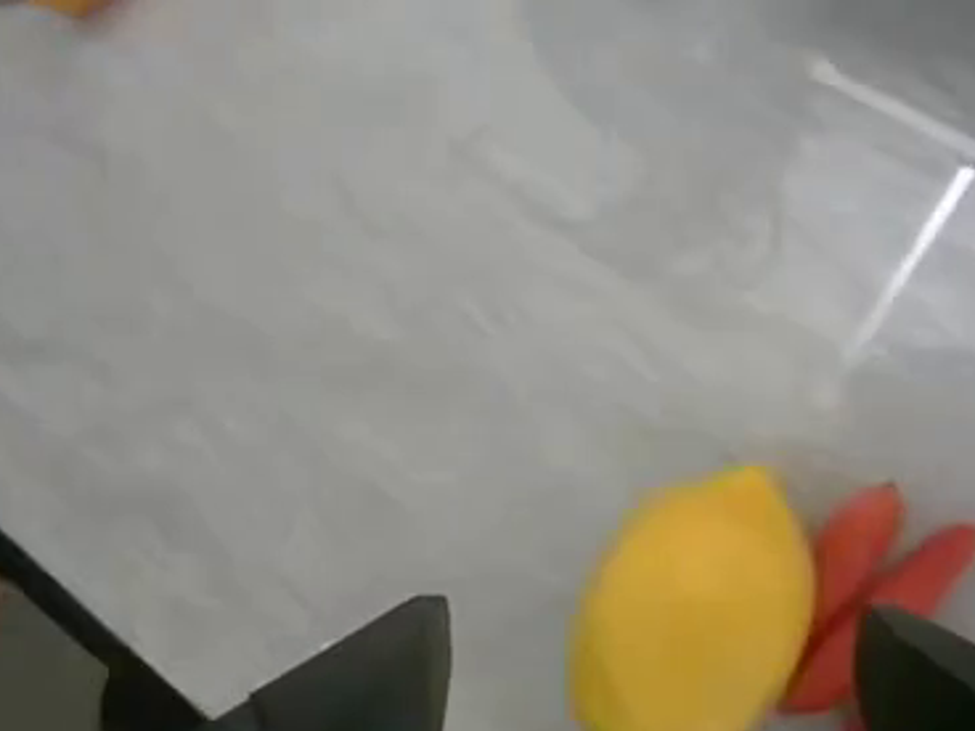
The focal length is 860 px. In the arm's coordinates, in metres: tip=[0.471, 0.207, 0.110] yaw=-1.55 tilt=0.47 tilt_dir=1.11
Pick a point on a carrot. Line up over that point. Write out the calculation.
Carrot: at (912, 586)
Going straight down, the gripper lands at: (781, 523)
Error right in the image ~ 0.025 m
Error up in the image ~ -0.018 m
Image right, in the arm's axes = (cos(yaw), sin(yaw)) = (cos(-1.55), sin(-1.55)) = (0.021, -1.000)
Image up, in the arm's axes = (-sin(yaw), cos(yaw)) = (1.000, 0.021)
Move = error right * image right + error up * image up = 0.025 * (0.021, -1.000) + (-0.018) * (1.000, 0.021) = (-0.017, -0.025) m
Target = tip + move = (0.471, 0.207) + (-0.017, -0.025) = (0.454, 0.182) m
Length of the move = sqrt((-0.017)**2 + (-0.025)**2) = 0.030 m
Lined up to begin with (within 0.02 m)? 0.030 >= 0.02, so no
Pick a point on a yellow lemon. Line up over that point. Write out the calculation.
Yellow lemon: at (700, 591)
Going straight down, the gripper lands at: (781, 523)
Error right in the image ~ -0.012 m
Error up in the image ~ -0.012 m
Image right, in the arm's axes = (cos(yaw), sin(yaw)) = (cos(-1.55), sin(-1.55)) = (0.021, -1.000)
Image up, in the arm's axes = (-sin(yaw), cos(yaw)) = (1.000, 0.021)
Move = error right * image right + error up * image up = -0.012 * (0.021, -1.000) + (-0.012) * (1.000, 0.021) = (-0.012, 0.012) m
Target = tip + move = (0.471, 0.207) + (-0.012, 0.012) = (0.459, 0.219) m
Length of the move = sqrt((-0.012)**2 + 0.012**2) = 0.017 m
Lined up to begin with (within 0.02 m)? 0.017 < 0.02, so yes
